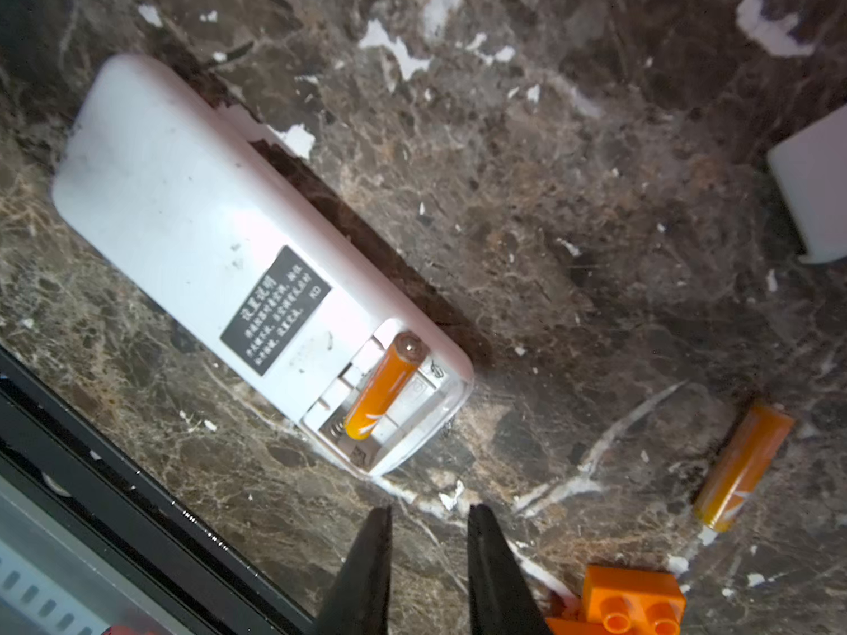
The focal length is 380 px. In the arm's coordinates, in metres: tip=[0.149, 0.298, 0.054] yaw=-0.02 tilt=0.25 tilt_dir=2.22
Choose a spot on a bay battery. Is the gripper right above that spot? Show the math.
Bay battery: at (385, 391)
Spot straight below the gripper: (440, 428)
Gap right in the image ≈ -0.013 m
Gap up in the image ≈ 0.025 m
Image right, in the arm's axes = (cos(yaw), sin(yaw)) = (cos(-0.02), sin(-0.02)) = (1.000, -0.020)
Image up, in the arm's axes = (-sin(yaw), cos(yaw)) = (0.020, 1.000)
Move = gap right * image right + gap up * image up = -0.013 * (1.000, -0.020) + 0.025 * (0.020, 1.000) = (-0.012, 0.025) m
Goal = tip + move = (0.149, 0.298) + (-0.012, 0.025) = (0.137, 0.323) m
Distance to move = sqrt((-0.012)^2 + 0.025^2) = 0.028 m
Lined up (within 0.02 m)? 0.028 >= 0.02, so no
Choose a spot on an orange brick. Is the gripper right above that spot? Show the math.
Orange brick: at (633, 603)
Spot straight below the gripper: (440, 428)
Gap right in the image ≈ 0.071 m
Gap up in the image ≈ -0.056 m
Image right, in the arm's axes = (cos(yaw), sin(yaw)) = (cos(-0.02), sin(-0.02)) = (1.000, -0.020)
Image up, in the arm's axes = (-sin(yaw), cos(yaw)) = (0.020, 1.000)
Move = gap right * image right + gap up * image up = 0.071 * (1.000, -0.020) + (-0.056) * (0.020, 1.000) = (0.070, -0.057) m
Goal = tip + move = (0.149, 0.298) + (0.070, -0.057) = (0.219, 0.241) m
Distance to move = sqrt(0.070^2 + (-0.057)^2) = 0.090 m
Lined up (within 0.02 m)? 0.090 >= 0.02, so no
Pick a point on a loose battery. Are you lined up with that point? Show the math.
Loose battery: at (743, 466)
Spot straight below the gripper: (440, 428)
Gap right in the image ≈ 0.095 m
Gap up in the image ≈ 0.001 m
Image right, in the arm's axes = (cos(yaw), sin(yaw)) = (cos(-0.02), sin(-0.02)) = (1.000, -0.020)
Image up, in the arm's axes = (-sin(yaw), cos(yaw)) = (0.020, 1.000)
Move = gap right * image right + gap up * image up = 0.095 * (1.000, -0.020) + 0.001 * (0.020, 1.000) = (0.095, -0.001) m
Goal = tip + move = (0.149, 0.298) + (0.095, -0.001) = (0.244, 0.297) m
Distance to move = sqrt(0.095^2 + (-0.001)^2) = 0.095 m
Lined up (within 0.02 m)? 0.095 >= 0.02, so no
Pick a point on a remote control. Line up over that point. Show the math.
Remote control: at (196, 220)
Spot straight below the gripper: (440, 428)
Gap right in the image ≈ -0.066 m
Gap up in the image ≈ 0.069 m
Image right, in the arm's axes = (cos(yaw), sin(yaw)) = (cos(-0.02), sin(-0.02)) = (1.000, -0.020)
Image up, in the arm's axes = (-sin(yaw), cos(yaw)) = (0.020, 1.000)
Move = gap right * image right + gap up * image up = -0.066 * (1.000, -0.020) + 0.069 * (0.020, 1.000) = (-0.065, 0.070) m
Goal = tip + move = (0.149, 0.298) + (-0.065, 0.070) = (0.084, 0.368) m
Distance to move = sqrt((-0.065)^2 + 0.070^2) = 0.096 m
Already lined up (within 0.02 m)? 0.096 >= 0.02, so no
